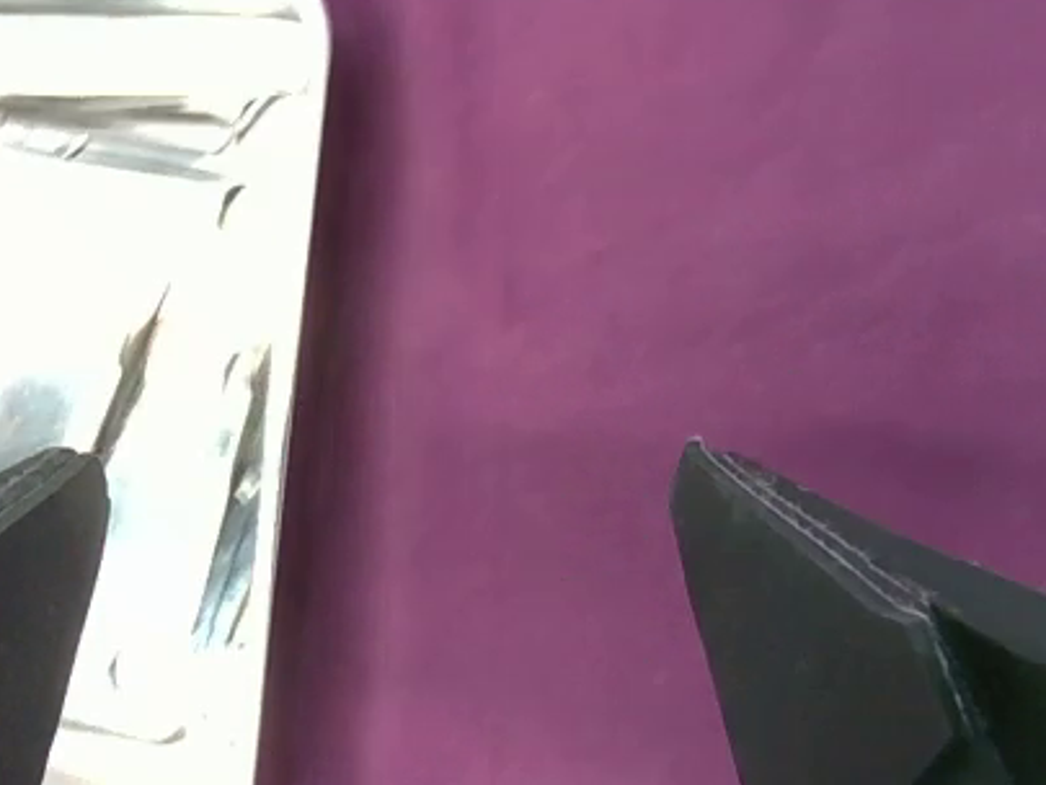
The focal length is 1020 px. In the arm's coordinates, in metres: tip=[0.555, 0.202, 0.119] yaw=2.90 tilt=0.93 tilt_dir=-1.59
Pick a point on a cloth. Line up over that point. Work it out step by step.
Cloth: at (770, 125)
Spot straight below the gripper: (496, 417)
Gap right in the image ≈ 0.065 m
Gap up in the image ≈ 0.068 m
Image right, in the arm's axes = (cos(yaw), sin(yaw)) = (cos(2.90), sin(2.90)) = (-0.971, 0.239)
Image up, in the arm's axes = (-sin(yaw), cos(yaw)) = (-0.239, -0.971)
Move = gap right × image right + gap up × image up = 0.065 × (-0.971, 0.239) + 0.068 × (-0.239, -0.971) = (-0.079, -0.050) m
New position = tip + move = (0.555, 0.202) + (-0.079, -0.050) = (0.476, 0.152) m
Distance to move = √((-0.079)² + (-0.050)²) = 0.093 m
Lined up before the move (within 0.02 m)? 0.093 ≥ 0.02, so no
